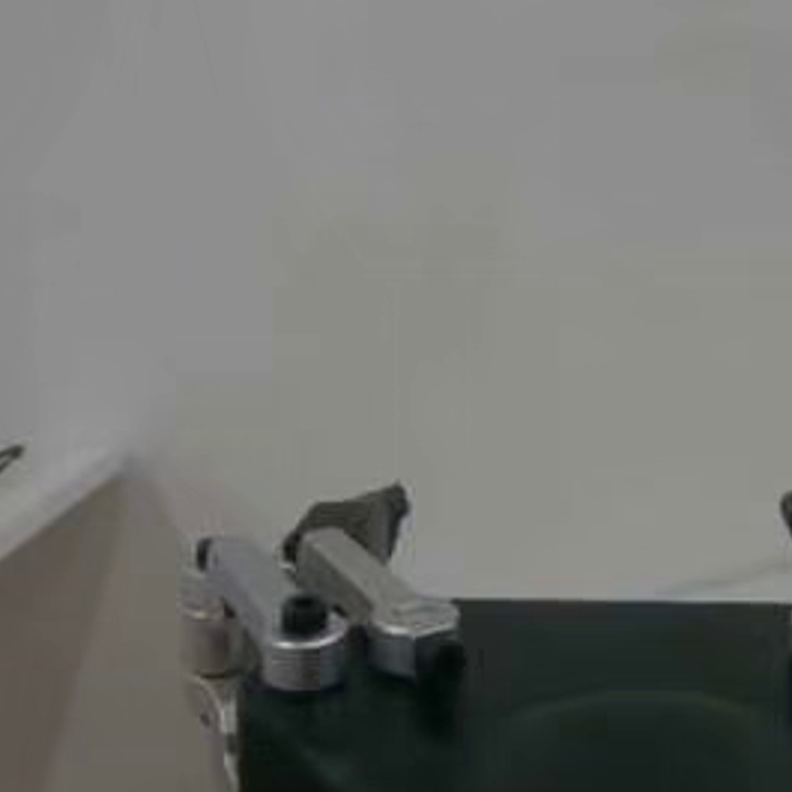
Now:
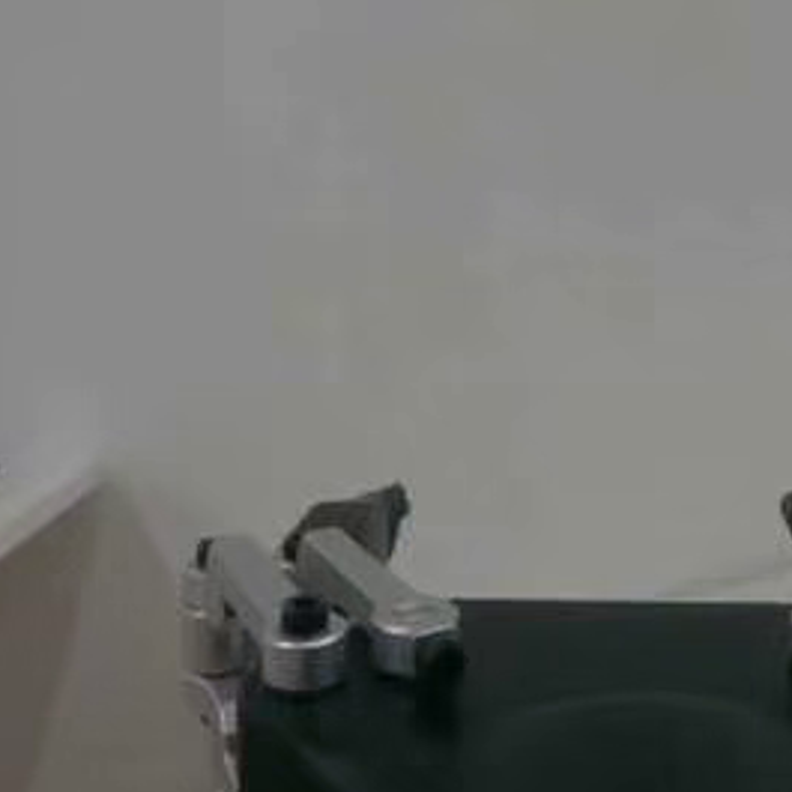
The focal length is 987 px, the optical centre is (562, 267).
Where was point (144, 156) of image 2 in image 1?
[172, 141]
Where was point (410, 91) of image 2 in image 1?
[438, 78]
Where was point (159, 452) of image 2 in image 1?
[183, 437]
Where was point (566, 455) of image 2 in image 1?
[589, 447]
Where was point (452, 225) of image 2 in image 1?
[479, 214]
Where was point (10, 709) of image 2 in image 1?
[33, 690]
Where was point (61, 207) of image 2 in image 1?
[88, 191]
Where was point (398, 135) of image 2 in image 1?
[426, 123]
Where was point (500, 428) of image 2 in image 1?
[524, 419]
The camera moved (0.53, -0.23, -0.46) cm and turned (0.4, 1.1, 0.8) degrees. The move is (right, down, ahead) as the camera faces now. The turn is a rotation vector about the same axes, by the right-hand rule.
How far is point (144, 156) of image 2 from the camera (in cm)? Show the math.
Match in image 1: (172, 141)
Lens distortion: small
Without the rotation = (172, 141) rotated by (-0.4, -1.1, -0.8) degrees = (149, 153)
Parallax in x = 149 − 144 = 5 px, too small to triangulate
Depth ≈ 65.3 cm
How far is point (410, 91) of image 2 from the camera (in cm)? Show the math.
Match in image 1: (438, 78)
Lens distortion: small
Without the rotation = (438, 78) rotated by (-0.4, -1.1, -0.8) degrees = (416, 87)
Parallax in x = 416 − 410 = 6 px, too small to triangulate
Depth ≈ 64.6 cm
